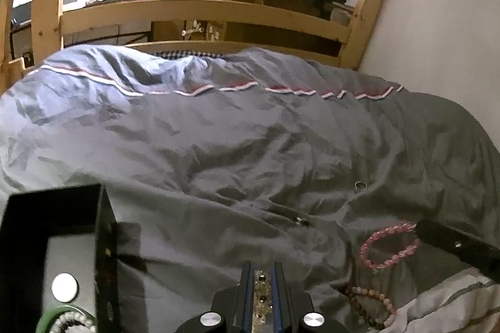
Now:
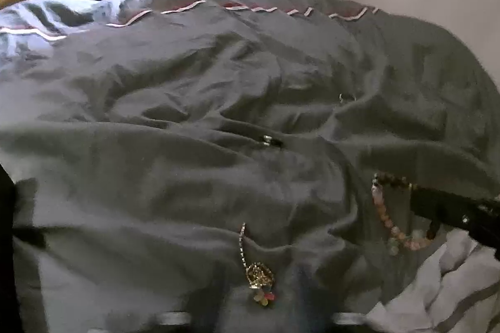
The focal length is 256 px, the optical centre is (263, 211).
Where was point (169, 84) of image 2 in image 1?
[232, 167]
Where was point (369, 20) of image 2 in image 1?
[393, 99]
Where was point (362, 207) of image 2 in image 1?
[356, 271]
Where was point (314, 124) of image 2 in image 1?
[332, 209]
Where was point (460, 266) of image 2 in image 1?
[427, 315]
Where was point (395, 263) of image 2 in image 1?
[374, 309]
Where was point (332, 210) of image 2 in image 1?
[335, 272]
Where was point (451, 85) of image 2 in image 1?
[457, 162]
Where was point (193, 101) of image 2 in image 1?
[250, 185]
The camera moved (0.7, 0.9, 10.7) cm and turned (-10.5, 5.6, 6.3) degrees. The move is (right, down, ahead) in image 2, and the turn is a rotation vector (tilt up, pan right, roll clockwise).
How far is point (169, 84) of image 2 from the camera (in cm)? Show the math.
In image 1: (232, 167)
Lens distortion: too large to triangulate
Estimated depth ≈ 21.1 cm
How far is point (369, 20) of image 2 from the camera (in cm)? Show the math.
In image 1: (393, 99)
Lens distortion: too large to triangulate
Estimated depth ≈ 44.5 cm
